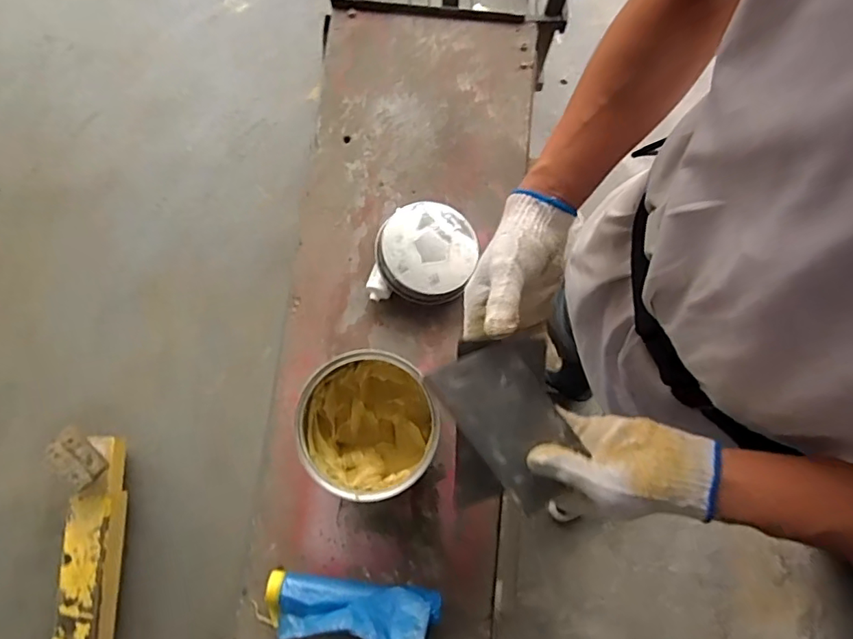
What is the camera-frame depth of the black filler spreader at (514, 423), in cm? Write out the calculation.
Edges: (459, 358), (560, 493)
True size across the line of sight ≈ 13.3 cm
Size in the image = √((560 - 459)² + (493 - 358)²) = 169 px
Focal length ≈ 530 px
Depth = focal length × true size / size in the image = 530 × 13.3 / 169 = 41.7 cm
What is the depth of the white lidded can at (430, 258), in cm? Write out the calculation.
Edges: (374, 252), (480, 252)
True size across the line of sight ≈ 14.6 cm
Size in the image = 480 - 374 = 106 px
Depth = focal length × true size / size in the image = 530 × 14.6 / 106 = 73.0 cm
